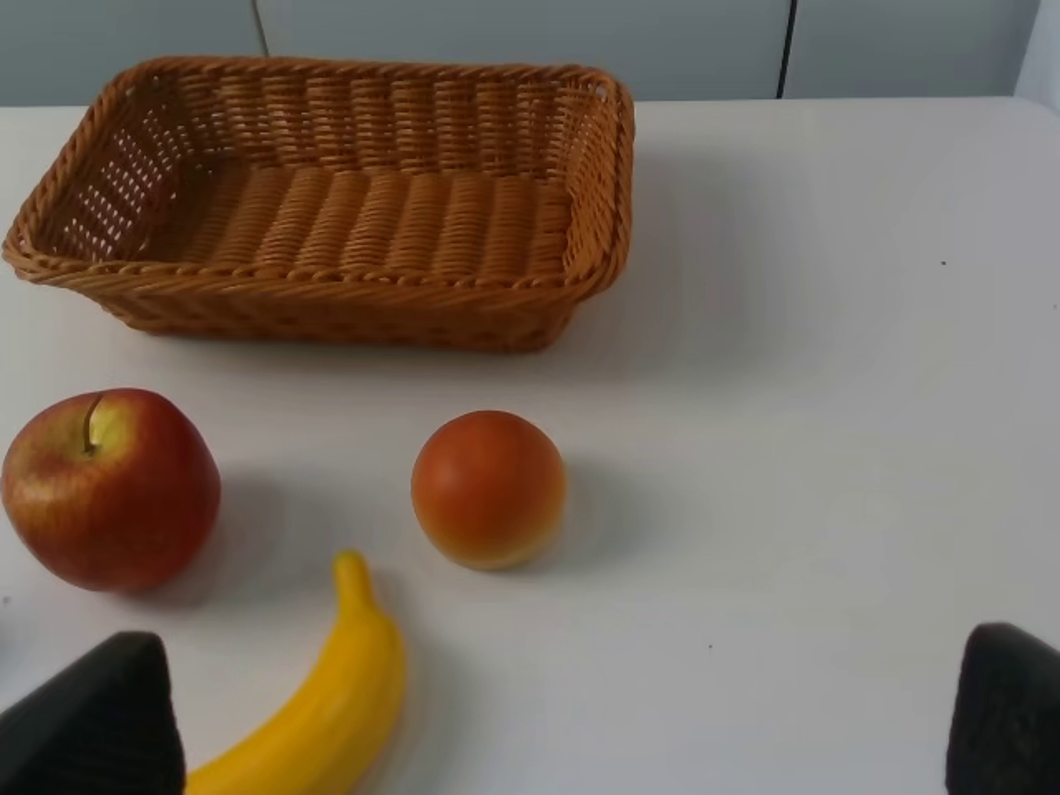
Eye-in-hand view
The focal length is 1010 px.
Q: Counting objects from the left edge of the photo, would the banana be counted before the glossy red apple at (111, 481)?
1) no
2) yes
A: 1
Q: Reading the scene left to right like a line of text, which comes first, the glossy red apple or the banana?
1) the banana
2) the glossy red apple
A: 2
